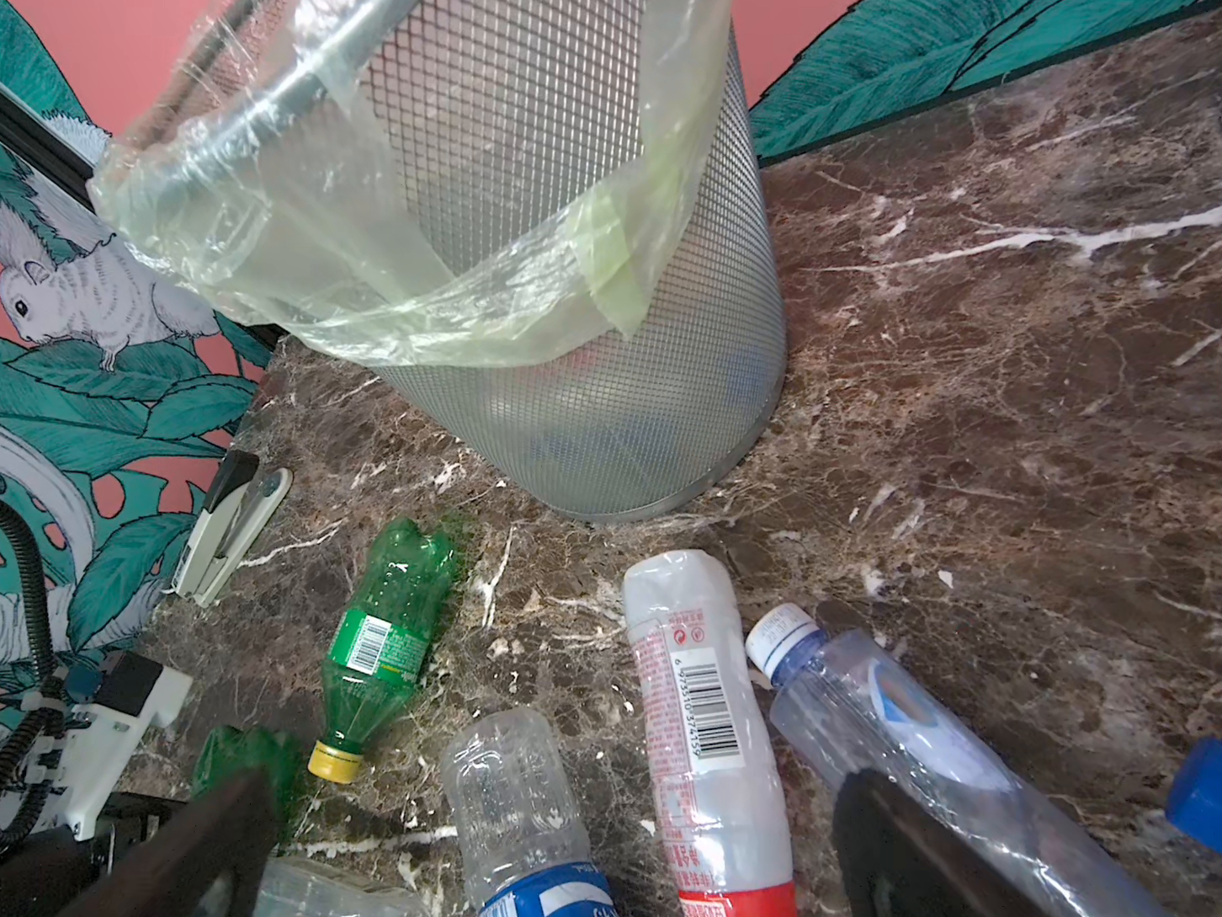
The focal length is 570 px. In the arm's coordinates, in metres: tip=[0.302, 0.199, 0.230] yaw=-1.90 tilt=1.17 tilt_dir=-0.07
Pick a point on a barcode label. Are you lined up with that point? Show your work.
Barcode label: pixel (704, 706)
Spot straight below the gripper: (777, 869)
Error right in the image ≈ -0.013 m
Error up in the image ≈ 0.054 m
Image right, in the arm's axes = (cos(yaw), sin(yaw)) = (cos(-1.90), sin(-1.90)) = (-0.323, -0.946)
Image up, in the arm's axes = (-sin(yaw), cos(yaw)) = (0.946, -0.323)
Move = error right * image right + error up * image up = -0.013 * (-0.323, -0.946) + 0.054 * (0.946, -0.323) = (0.055, -0.005) m
Goal = tip + move = (0.302, 0.199) + (0.055, -0.005) = (0.357, 0.194) m
Distance to move = sqrt(0.055^2 + (-0.005)^2) = 0.055 m
Lined up (within 0.02 m)? 0.055 >= 0.02, so no
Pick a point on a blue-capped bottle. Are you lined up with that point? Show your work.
Blue-capped bottle: pixel (536, 885)
Spot straight below the gripper: (777, 869)
Error right in the image ≈ -0.097 m
Error up in the image ≈ -0.004 m
Image right, in the arm's axes = (cos(yaw), sin(yaw)) = (cos(-1.90), sin(-1.90)) = (-0.323, -0.946)
Image up, in the arm's axes = (-sin(yaw), cos(yaw)) = (0.946, -0.323)
Move = error right * image right + error up * image up = -0.097 * (-0.323, -0.946) + (-0.004) * (0.946, -0.323) = (0.028, 0.093) m
Goal = tip + move = (0.302, 0.199) + (0.028, 0.093) = (0.330, 0.292) m
Distance to move = sqrt(0.028^2 + 0.093^2) = 0.097 m
Lined up (within 0.02 m)? 0.097 >= 0.02, so no
